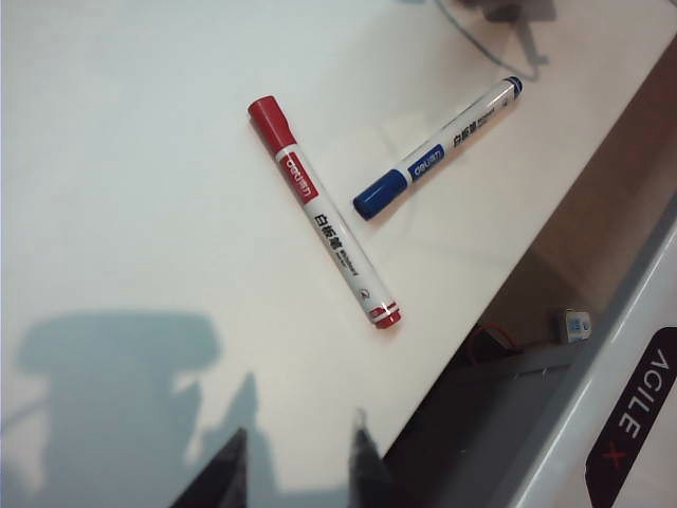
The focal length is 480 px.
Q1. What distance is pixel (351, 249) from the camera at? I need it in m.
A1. 0.260

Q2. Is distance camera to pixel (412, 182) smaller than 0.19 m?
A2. no

